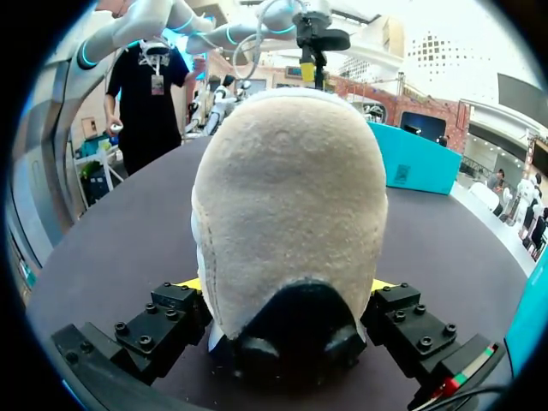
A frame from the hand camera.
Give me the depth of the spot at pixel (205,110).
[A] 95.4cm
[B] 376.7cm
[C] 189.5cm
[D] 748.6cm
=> [B] 376.7cm
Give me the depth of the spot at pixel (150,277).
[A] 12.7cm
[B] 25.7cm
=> [A] 12.7cm
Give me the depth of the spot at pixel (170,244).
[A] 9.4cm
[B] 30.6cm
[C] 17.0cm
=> [C] 17.0cm
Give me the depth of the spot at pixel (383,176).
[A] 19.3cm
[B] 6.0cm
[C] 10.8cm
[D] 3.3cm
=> [B] 6.0cm
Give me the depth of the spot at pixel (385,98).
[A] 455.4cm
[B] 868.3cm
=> [A] 455.4cm
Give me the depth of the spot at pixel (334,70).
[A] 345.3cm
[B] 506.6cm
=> [B] 506.6cm
